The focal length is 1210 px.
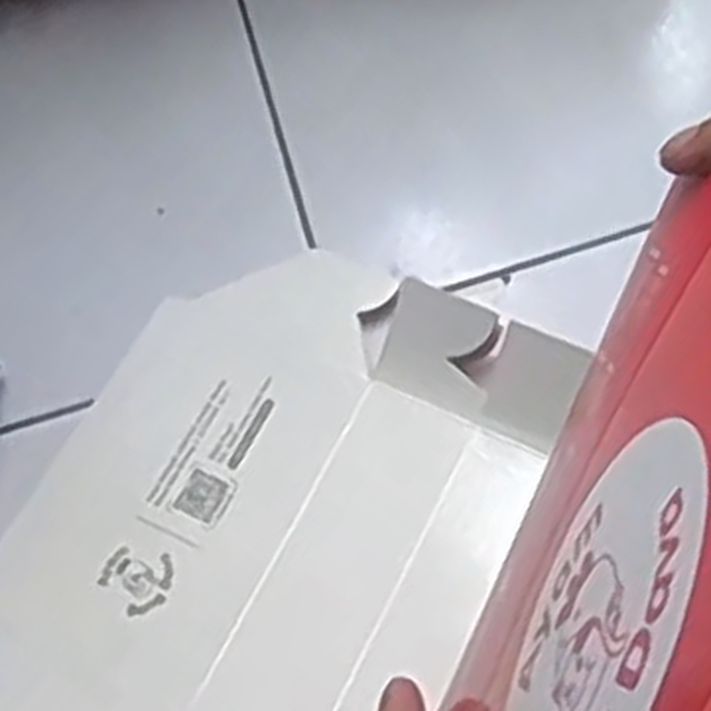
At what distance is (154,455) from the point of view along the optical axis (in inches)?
24.28

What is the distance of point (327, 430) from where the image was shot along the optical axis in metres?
0.61

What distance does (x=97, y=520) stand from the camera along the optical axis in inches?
23.90

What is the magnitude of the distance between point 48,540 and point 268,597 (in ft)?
0.36

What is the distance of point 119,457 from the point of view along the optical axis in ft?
2.03

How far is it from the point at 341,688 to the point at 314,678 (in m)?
0.01

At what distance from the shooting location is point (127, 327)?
0.66 meters

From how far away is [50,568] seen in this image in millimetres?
601

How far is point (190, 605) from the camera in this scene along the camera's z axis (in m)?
0.59

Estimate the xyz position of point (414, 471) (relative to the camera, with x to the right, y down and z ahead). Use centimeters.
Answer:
(3.0, 5.5, 60.1)

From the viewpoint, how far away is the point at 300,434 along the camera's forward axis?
613 mm

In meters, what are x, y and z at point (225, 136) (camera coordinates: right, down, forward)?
(-0.074, -0.128, 0.705)

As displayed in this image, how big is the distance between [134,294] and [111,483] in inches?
4.44

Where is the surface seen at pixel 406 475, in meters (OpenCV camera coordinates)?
(0.026, 0.057, 0.601)

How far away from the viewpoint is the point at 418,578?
579 mm
